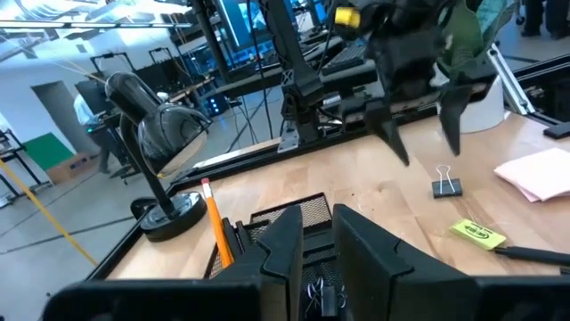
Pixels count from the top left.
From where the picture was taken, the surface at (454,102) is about 13.2in away.
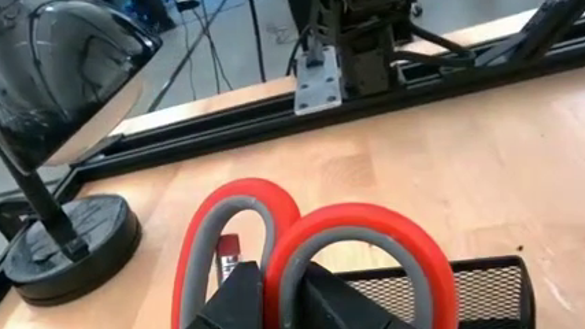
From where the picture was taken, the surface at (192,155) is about 20.0in away.
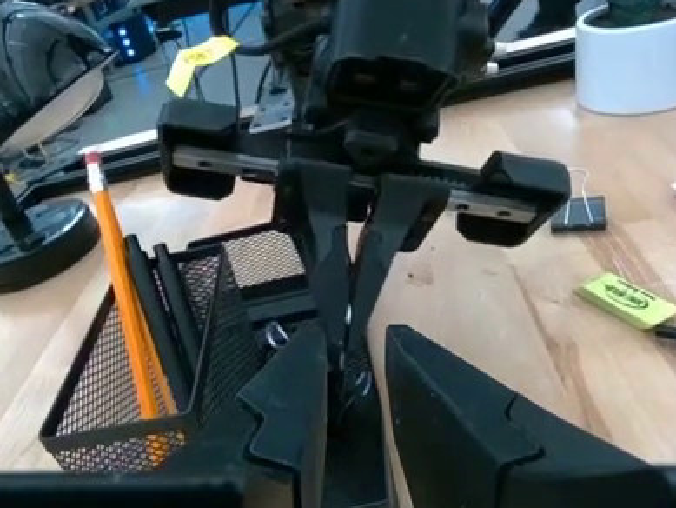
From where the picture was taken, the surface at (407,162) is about 9.9in away.
